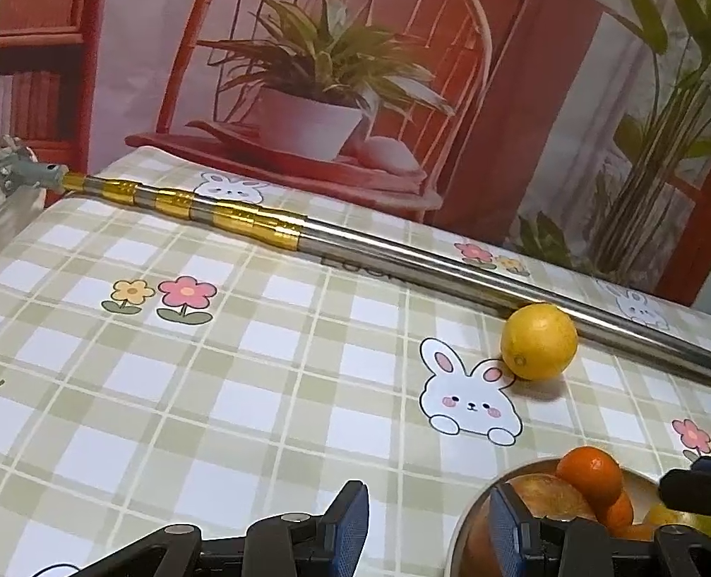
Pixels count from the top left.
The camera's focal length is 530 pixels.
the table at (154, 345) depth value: 30.9 centimeters
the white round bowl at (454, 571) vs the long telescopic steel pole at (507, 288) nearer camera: the white round bowl
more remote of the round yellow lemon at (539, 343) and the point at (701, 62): the point at (701, 62)
